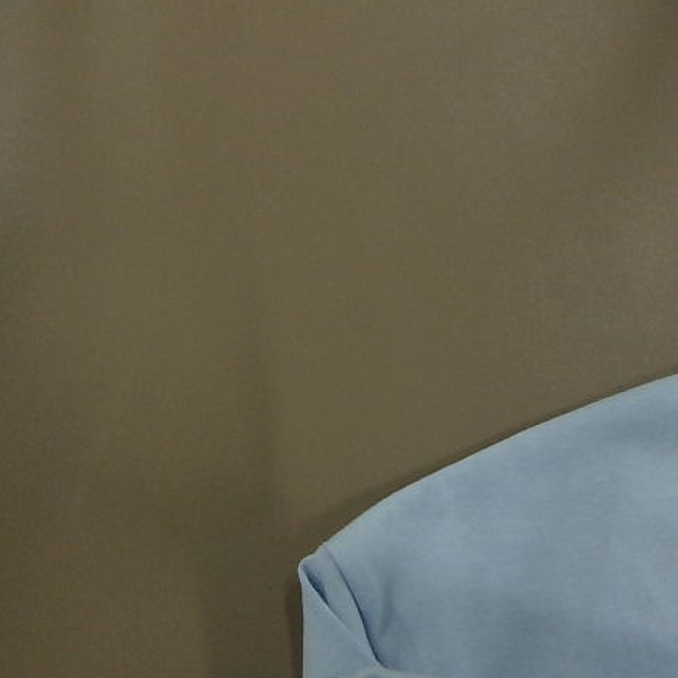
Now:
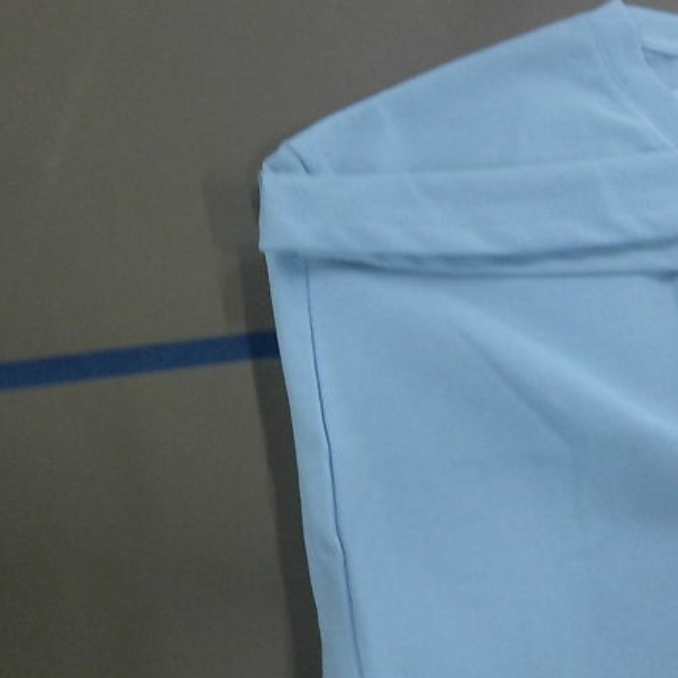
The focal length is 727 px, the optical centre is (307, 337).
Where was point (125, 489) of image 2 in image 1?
out of view
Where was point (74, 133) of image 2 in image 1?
[107, 462]
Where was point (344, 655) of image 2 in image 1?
out of view
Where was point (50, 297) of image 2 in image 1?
[62, 672]
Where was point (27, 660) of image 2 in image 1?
out of view
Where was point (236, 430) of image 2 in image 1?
out of view
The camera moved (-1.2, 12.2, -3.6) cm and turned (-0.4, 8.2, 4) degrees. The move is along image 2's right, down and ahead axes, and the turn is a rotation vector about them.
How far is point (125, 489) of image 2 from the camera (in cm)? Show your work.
In image 1: out of view, so can't triangulate
Depth ≈ 23.1 cm
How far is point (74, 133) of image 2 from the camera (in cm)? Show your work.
In image 1: (107, 462)
Lens distortion: small
With the camera's turn undone = (107, 462) rotated by (0.4, -8.2, -4) degrees = (0, 481)
Shift in y = 481 - 133 = 348 px
Pixels from centre = 481 - 337 = 144 px
Depth = (focal length * move down - pixels from centre * move ahead) / shift = (727 * 12.2 - 144 * (-3.6)) / 348 = (8869.4 - (-518.4)) / 348 = 9387.8 / 348 = 27.0 cm
